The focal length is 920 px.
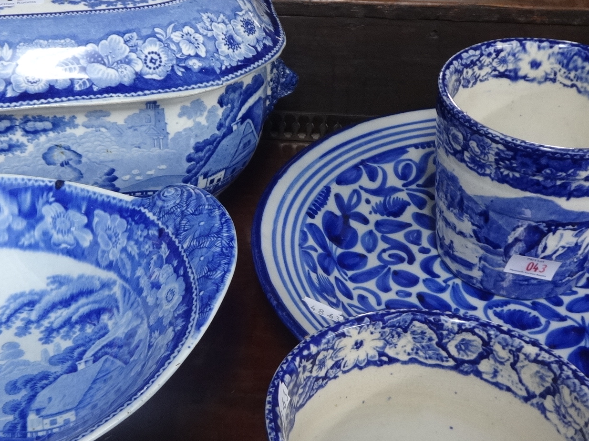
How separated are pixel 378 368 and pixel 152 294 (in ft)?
0.45

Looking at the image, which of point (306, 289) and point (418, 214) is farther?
point (418, 214)

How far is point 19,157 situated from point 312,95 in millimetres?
276

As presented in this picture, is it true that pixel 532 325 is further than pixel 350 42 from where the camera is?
No

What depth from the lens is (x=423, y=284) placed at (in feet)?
2.00

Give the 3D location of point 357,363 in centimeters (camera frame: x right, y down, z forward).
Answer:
(3, 6, 42)

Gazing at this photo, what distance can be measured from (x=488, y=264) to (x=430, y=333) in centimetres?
18

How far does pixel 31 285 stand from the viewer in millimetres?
546

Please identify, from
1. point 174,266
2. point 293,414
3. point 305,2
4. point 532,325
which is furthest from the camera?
point 305,2

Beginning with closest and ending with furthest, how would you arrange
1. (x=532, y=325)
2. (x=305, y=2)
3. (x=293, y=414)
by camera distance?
(x=293, y=414) < (x=532, y=325) < (x=305, y=2)

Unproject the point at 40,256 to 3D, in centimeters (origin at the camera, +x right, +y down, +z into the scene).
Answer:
(-16, 2, 55)

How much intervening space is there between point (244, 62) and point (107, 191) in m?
0.12

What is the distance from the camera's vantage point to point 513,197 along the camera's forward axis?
1.79 feet

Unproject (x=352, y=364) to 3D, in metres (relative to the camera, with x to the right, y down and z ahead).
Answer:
(0.03, 0.06, 0.42)

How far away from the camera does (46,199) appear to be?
541mm

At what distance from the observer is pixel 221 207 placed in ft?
1.66

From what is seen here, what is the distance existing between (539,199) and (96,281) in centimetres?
26

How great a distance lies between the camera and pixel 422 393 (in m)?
0.44

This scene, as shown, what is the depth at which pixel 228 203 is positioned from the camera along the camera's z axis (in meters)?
0.69

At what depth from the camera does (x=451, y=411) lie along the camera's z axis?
0.44m

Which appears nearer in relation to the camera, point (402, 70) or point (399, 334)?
point (399, 334)

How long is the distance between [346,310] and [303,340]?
152 millimetres

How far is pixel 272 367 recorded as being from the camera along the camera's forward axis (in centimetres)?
57
